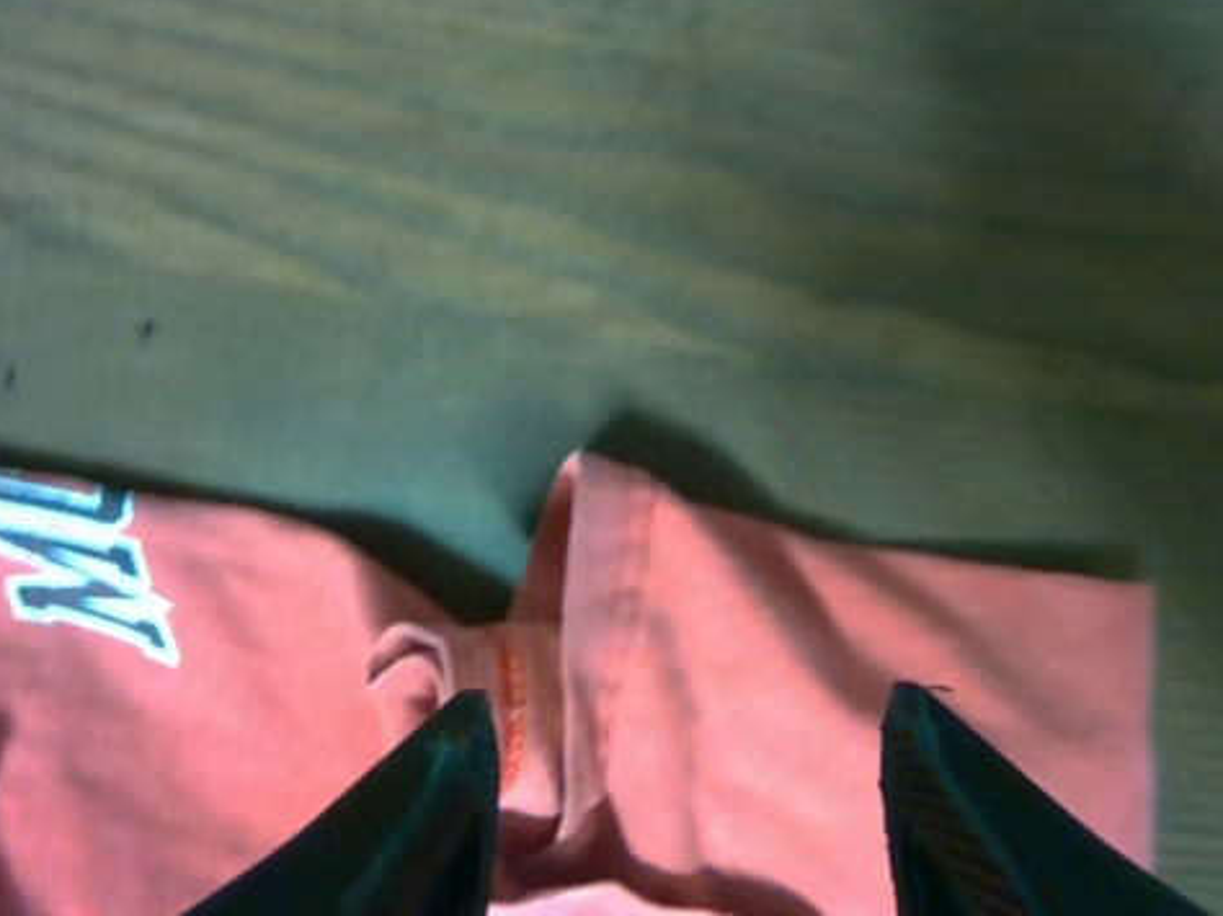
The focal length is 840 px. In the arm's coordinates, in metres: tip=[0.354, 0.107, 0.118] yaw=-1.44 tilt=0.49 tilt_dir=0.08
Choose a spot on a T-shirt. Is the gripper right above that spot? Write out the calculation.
T-shirt: pixel (156, 661)
Going straight down, the gripper lands at: (674, 618)
Gap right in the picture ~ -0.134 m
Gap up in the picture ~ -0.013 m
Picture right, in the arm's axes = (cos(yaw), sin(yaw)) = (cos(-1.44), sin(-1.44)) = (0.130, -0.991)
Picture up, in the arm's axes = (-sin(yaw), cos(yaw)) = (0.991, 0.130)
Move = gap right * picture right + gap up * picture up = -0.134 * (0.130, -0.991) + (-0.013) * (0.991, 0.130) = (-0.030, 0.131) m
Target = tip + move = (0.354, 0.107) + (-0.030, 0.131) = (0.324, 0.238) m
Distance to move = sqrt((-0.030)**2 + 0.131**2) = 0.134 m
Lined up (within 0.02 m)? 0.134 >= 0.02, so no
